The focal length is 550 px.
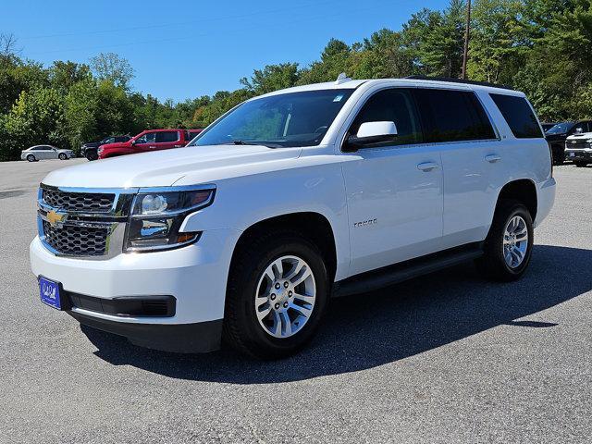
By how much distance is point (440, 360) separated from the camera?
12.0ft

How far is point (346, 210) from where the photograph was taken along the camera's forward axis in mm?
3898

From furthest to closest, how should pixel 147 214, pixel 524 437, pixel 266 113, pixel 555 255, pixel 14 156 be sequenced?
pixel 14 156 → pixel 555 255 → pixel 266 113 → pixel 147 214 → pixel 524 437

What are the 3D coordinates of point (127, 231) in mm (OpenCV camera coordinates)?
(-981, 56, 3225)

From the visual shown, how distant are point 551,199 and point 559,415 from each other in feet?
12.2

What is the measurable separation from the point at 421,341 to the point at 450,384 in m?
0.70

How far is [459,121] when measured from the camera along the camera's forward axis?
16.7 ft

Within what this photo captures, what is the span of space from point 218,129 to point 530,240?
11.1ft

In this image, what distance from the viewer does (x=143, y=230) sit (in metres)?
3.21

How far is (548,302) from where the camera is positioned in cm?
489

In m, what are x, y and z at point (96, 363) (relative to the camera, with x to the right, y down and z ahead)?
(-1.34, 0.95, 3.74)

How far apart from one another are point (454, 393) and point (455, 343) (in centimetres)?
81

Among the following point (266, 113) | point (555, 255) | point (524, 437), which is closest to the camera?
point (524, 437)

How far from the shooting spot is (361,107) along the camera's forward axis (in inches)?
168

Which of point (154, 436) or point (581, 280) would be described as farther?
point (581, 280)

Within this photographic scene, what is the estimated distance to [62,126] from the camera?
178 feet

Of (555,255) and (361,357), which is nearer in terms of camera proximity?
(361,357)

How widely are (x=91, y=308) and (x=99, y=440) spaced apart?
0.87 metres

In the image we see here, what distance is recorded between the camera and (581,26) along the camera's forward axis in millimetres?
39781

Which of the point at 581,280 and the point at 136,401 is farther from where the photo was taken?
the point at 581,280

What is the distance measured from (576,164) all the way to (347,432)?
2193 cm

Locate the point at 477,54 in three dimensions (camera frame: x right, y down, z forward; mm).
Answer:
(18479, -17069, 56406)

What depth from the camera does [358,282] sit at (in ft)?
13.5
